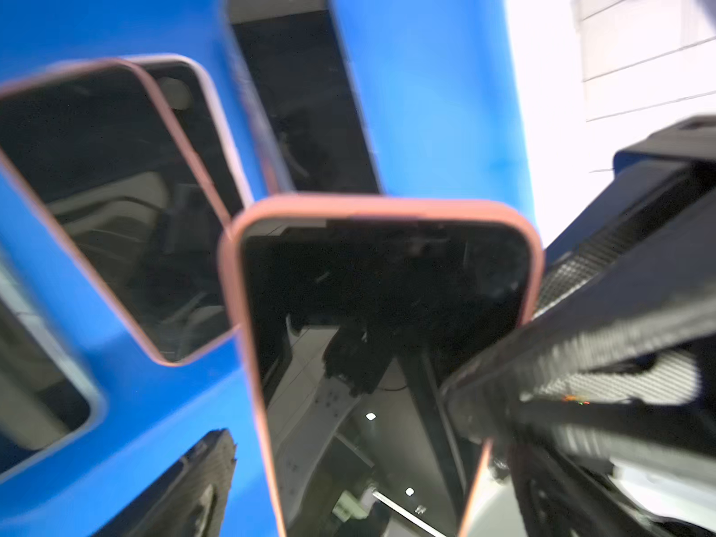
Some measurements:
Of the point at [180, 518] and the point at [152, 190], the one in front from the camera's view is the point at [180, 518].
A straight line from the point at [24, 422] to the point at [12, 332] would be 5.0 cm long.
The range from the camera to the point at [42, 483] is 17.9 cm.
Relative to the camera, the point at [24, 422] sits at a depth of 16.9 cm.
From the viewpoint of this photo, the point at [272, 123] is 19.0 cm away.
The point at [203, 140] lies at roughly 17.0 cm from the camera.
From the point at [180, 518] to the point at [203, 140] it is 16.5 cm.
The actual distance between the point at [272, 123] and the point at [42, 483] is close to 24.5 cm.
